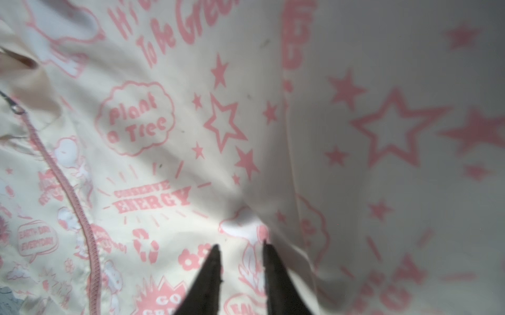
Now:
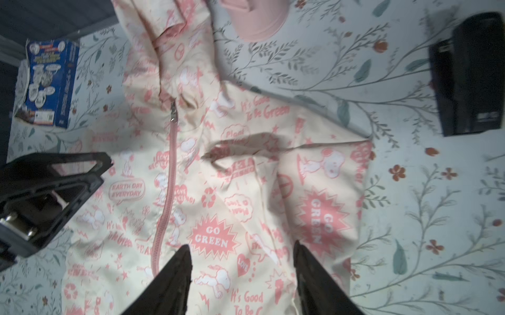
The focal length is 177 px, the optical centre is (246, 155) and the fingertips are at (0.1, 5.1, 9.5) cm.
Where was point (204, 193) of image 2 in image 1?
[135, 237]
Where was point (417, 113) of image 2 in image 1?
out of view
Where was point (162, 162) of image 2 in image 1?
[53, 190]
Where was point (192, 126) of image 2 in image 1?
[49, 113]
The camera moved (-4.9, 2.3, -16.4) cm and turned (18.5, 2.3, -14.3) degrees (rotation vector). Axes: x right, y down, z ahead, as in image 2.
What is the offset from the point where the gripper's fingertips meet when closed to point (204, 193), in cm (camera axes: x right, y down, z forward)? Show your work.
Same point in image 1: (135, 237)
Lens distortion: small
Corrected for the turn = (135, 237) rotated by (-18.5, -2.3, 14.3) degrees = (70, 283)
Shift in x = 70 − 204 = -134 px
Pixels from centre = 70 − 246 = -176 px
Depth = (focal length × move right − pixels from centre × move ahead) ÷ shift = (177 × (-4.9) − (-176) × (-16.4)) ÷ (-134) = (-867.3 − 2886.4) ÷ (-134) = -3753.7 ÷ (-134) = 28.0 cm
Right of the camera ≈ -6.6 cm
Down from the camera ≈ 5.6 cm
Offset = (right, down, depth) − fingertips = (-6.6, 5.6, 28.0) − (0.1, 5.1, 9.5) = (-6.7, 0.5, 18.5) cm
Between the fingers? no
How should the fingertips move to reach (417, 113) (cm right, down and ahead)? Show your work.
Same point in image 1: out of view, so can't triangulate
Depth by eye ≈ 21.2 cm
Right of the camera ≈ 20.6 cm
Down from the camera ≈ -4.8 cm
Offset = (right, down, depth) − fingertips = (20.6, -4.8, 21.2) − (0.1, 5.1, 9.5) = (20.5, -9.9, 11.7) cm
Between the fingers? no
